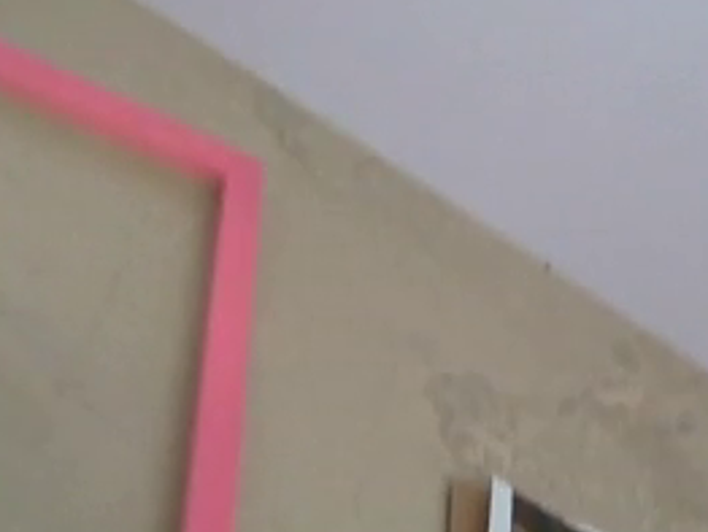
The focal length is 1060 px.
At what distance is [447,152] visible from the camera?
704 mm

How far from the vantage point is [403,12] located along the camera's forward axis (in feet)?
2.12

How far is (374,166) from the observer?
699 millimetres

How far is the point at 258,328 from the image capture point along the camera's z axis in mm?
547

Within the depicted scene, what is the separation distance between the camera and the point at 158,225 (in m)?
0.56

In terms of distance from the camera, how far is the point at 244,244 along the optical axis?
55.9 centimetres

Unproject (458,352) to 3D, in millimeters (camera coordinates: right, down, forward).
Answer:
(62, 51, 623)

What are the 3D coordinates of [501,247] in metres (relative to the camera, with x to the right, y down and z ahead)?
(0.102, -0.013, 0.722)

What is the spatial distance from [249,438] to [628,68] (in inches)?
12.90

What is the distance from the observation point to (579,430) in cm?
63.9

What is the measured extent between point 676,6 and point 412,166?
204 mm

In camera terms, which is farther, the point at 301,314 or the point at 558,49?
the point at 558,49

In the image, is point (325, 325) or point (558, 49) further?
point (558, 49)

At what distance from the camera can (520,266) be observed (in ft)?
2.36

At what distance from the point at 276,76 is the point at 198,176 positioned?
13.1 cm

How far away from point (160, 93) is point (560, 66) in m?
0.24

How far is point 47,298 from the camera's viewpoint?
0.49 m

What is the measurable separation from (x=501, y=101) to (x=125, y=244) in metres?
0.26

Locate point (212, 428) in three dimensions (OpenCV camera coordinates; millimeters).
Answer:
(-61, 71, 471)

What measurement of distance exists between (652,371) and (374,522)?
0.31 metres
